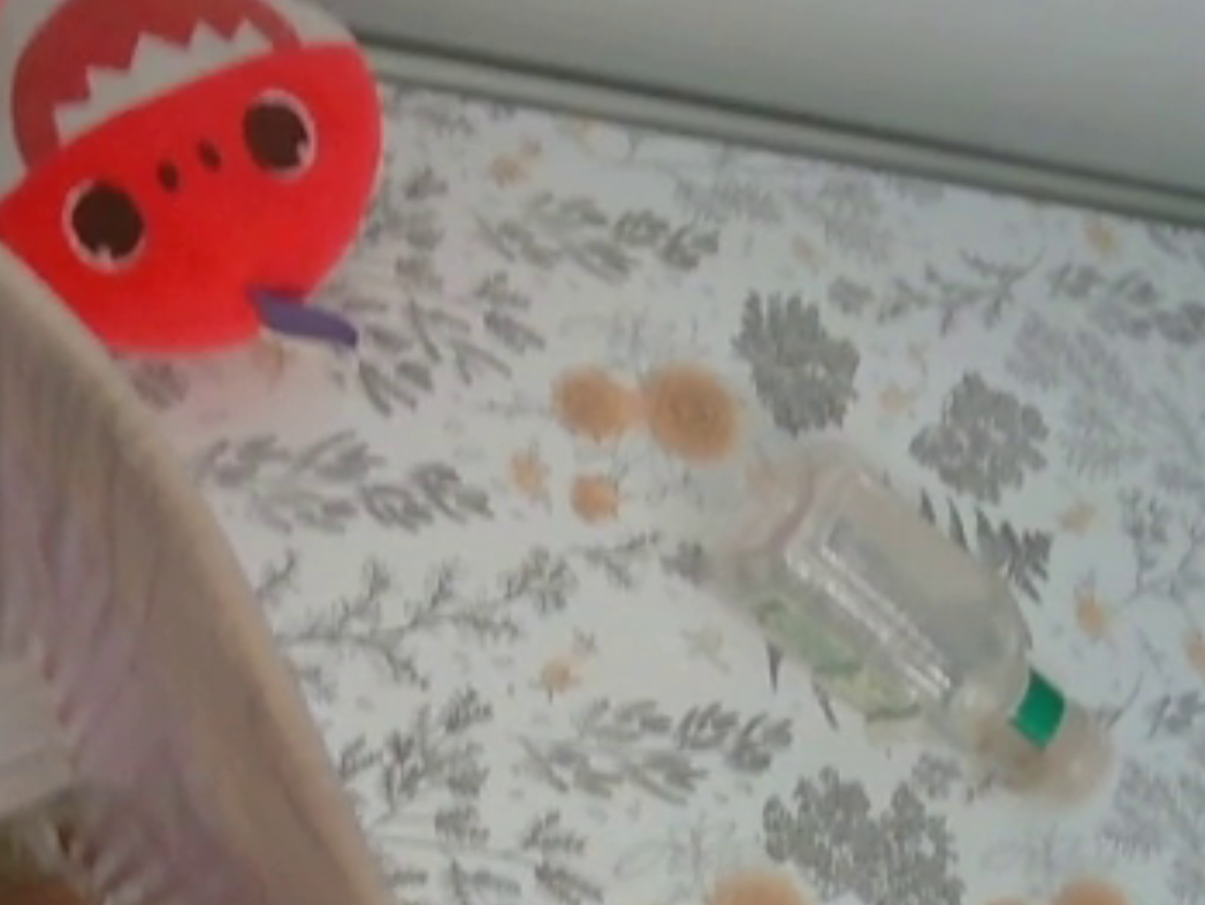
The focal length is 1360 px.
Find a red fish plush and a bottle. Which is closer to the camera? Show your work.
Red fish plush: pixel (174, 122), depth ≈ 37.9 cm
Bottle: pixel (851, 582), depth ≈ 45.0 cm
Compare the depths: 37.9 < 45.0
Closer: red fish plush
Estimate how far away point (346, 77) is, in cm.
41.2
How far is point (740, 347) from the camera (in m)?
0.541
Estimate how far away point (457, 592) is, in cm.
46.7
